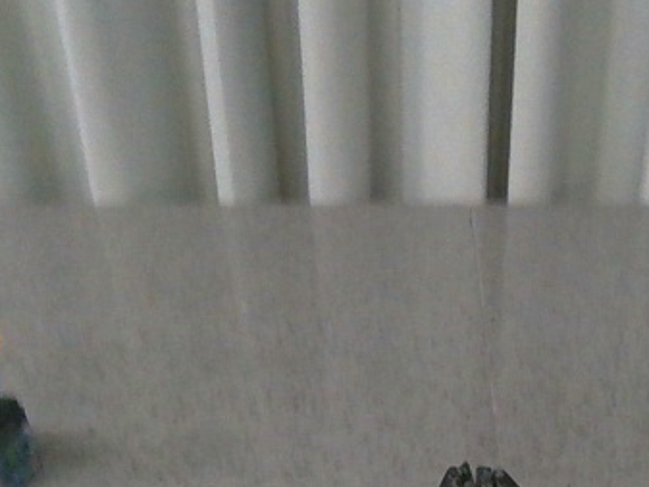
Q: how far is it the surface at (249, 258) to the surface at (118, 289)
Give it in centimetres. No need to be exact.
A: The segment joining the surface at (249, 258) and the surface at (118, 289) has a length of 10 centimeters.
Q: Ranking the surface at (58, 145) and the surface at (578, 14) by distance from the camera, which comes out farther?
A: Of the two, the surface at (58, 145) and the surface at (578, 14), the farther is the surface at (58, 145).
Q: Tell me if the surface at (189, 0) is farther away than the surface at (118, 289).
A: Yes
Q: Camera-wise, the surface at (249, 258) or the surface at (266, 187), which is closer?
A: Between the surface at (249, 258) and the surface at (266, 187), the one more in the foreground is the surface at (249, 258).
